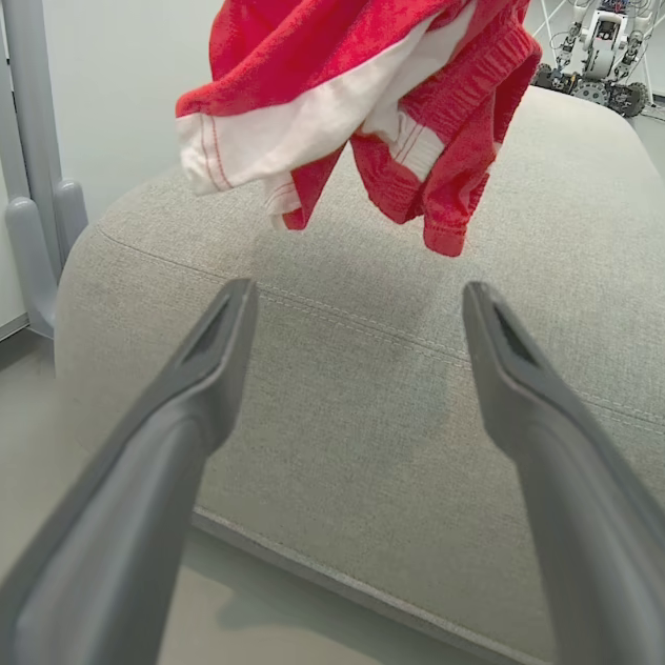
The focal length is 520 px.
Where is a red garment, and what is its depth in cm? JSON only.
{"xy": [373, 45], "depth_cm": 20.0}
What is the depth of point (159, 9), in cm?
72.9
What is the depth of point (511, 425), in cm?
8.3
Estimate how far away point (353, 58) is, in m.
0.203
